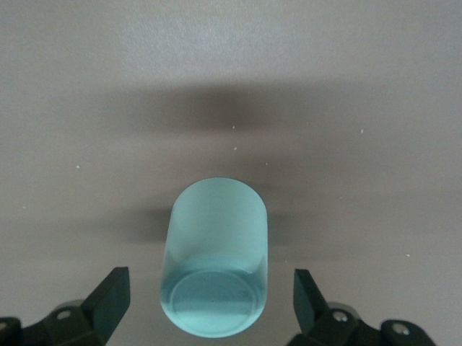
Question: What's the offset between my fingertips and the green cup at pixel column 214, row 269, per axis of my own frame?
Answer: right 0.2 centimetres, up 1.8 centimetres, back 3.0 centimetres

